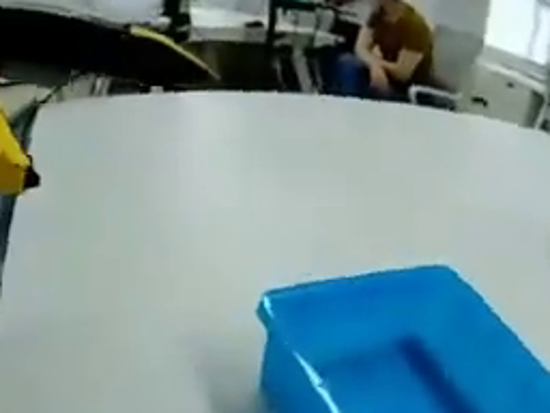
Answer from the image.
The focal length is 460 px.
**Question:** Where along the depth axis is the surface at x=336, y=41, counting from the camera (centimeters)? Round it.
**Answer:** 215 centimeters

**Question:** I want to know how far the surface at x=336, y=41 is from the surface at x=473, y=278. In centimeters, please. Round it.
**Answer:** 201 centimeters

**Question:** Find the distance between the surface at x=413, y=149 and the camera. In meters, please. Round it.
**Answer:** 0.61 meters

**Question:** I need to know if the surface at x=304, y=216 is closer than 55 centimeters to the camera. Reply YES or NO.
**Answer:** YES

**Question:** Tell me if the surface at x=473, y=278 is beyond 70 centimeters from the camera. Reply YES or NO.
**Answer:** NO

